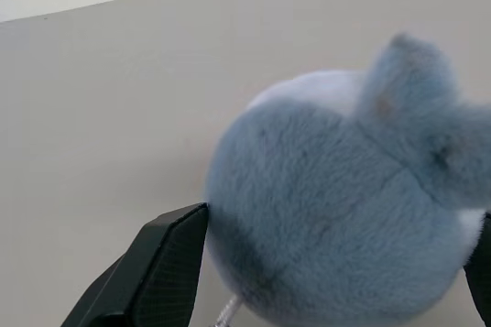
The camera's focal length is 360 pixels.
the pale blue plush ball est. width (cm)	6.3
